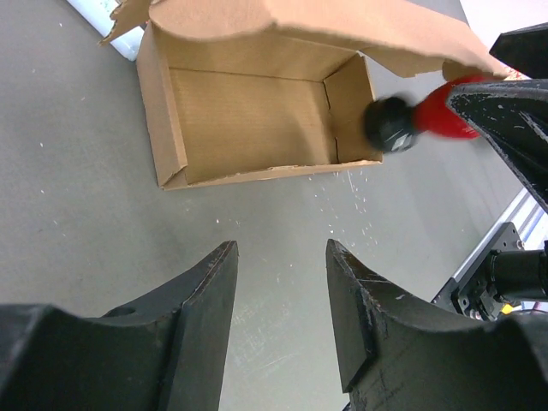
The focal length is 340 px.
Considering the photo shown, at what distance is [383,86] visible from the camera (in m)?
0.386

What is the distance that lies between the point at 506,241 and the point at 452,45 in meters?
0.403

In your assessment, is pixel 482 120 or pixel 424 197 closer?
pixel 482 120

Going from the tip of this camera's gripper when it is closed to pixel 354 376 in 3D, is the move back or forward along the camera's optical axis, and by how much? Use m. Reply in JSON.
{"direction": "back", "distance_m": 0.058}

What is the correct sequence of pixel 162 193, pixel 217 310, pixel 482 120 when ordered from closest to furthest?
pixel 217 310, pixel 482 120, pixel 162 193

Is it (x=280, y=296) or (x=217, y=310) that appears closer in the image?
(x=217, y=310)

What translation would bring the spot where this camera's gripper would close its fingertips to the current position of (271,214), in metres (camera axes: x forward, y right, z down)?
(0.125, -0.006, -0.012)

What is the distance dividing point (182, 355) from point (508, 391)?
0.195 feet

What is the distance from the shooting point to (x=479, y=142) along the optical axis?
0.495 metres

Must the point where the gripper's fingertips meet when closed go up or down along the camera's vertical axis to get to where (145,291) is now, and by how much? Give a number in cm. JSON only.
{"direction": "down", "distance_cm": 3.5}

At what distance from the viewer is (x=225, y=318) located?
0.396 ft

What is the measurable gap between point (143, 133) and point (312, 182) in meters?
0.148

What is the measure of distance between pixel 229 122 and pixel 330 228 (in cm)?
13.0

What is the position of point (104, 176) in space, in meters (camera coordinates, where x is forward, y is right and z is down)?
(0.209, -0.109, -0.018)

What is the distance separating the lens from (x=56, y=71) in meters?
0.204

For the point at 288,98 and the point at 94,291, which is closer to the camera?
the point at 94,291

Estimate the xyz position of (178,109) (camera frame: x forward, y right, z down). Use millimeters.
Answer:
(241, -72, -70)

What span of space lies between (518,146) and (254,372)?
0.218 m

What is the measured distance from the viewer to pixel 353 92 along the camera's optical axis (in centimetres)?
30.0

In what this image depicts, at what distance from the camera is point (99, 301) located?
0.197m

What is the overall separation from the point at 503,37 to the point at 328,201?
176 millimetres

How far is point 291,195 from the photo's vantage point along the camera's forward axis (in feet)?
0.946

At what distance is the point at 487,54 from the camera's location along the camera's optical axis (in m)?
0.187

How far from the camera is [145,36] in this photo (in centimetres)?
20.3

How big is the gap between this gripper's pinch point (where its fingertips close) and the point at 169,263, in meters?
0.106

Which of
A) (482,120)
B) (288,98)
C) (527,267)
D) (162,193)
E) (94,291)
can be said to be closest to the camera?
(482,120)

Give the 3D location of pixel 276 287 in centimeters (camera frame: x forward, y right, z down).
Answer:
(26.6, -0.1, 6.4)
